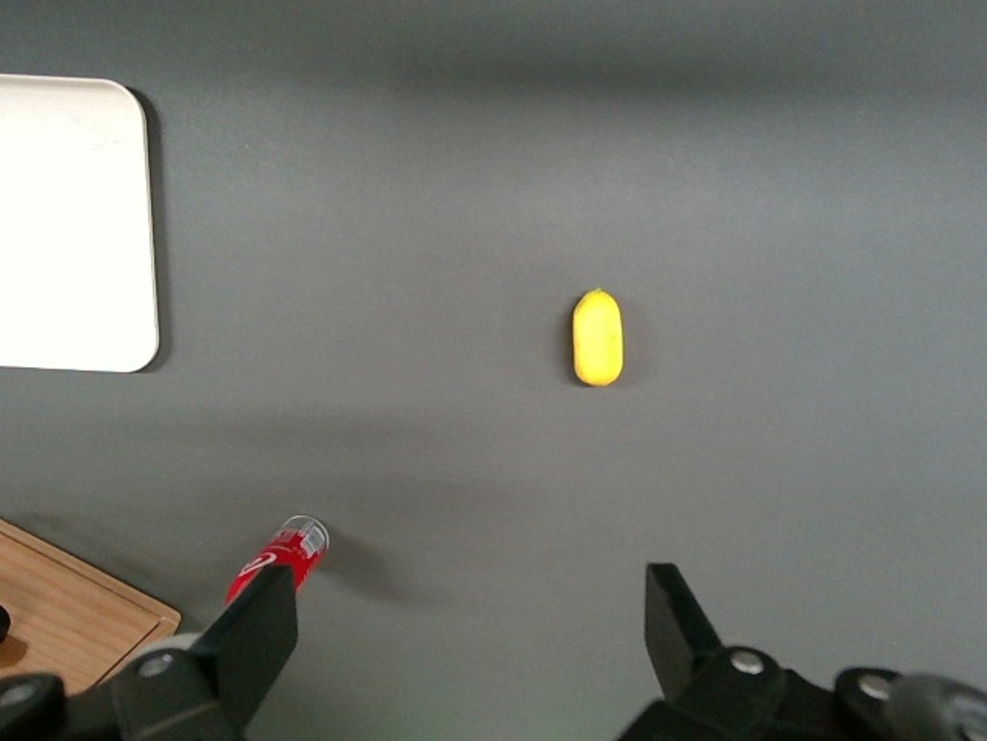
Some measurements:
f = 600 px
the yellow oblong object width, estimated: 0.042 meters.
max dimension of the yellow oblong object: 0.085 meters.
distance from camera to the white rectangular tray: 0.566 meters.
